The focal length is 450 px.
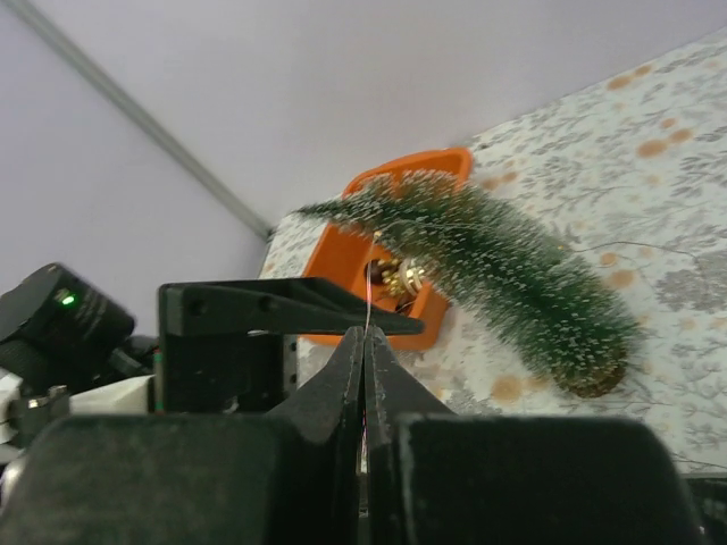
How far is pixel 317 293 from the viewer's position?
261 millimetres

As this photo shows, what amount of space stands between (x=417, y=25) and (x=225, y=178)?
616 mm

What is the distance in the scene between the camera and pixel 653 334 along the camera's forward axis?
1.679ft

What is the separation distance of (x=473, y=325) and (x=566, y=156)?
0.35 metres

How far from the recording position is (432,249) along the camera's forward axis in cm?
35.5

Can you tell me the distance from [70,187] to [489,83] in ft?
2.78

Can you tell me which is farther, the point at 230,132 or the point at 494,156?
the point at 230,132

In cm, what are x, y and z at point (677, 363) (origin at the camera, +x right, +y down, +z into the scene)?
(33.8, 9.5, 48.1)

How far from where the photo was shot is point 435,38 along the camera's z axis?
81.0cm

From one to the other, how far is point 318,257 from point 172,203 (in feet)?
1.51

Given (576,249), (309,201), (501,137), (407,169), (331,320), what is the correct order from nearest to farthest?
1. (331,320)
2. (576,249)
3. (407,169)
4. (501,137)
5. (309,201)

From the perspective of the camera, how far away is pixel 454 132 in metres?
0.96

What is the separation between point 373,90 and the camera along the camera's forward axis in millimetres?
908

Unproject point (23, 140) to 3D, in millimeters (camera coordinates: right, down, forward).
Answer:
(-641, -255, 817)

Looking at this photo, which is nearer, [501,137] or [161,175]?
[501,137]

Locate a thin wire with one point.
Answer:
(369, 298)

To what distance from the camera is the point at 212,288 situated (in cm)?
20.1

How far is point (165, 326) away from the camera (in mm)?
198
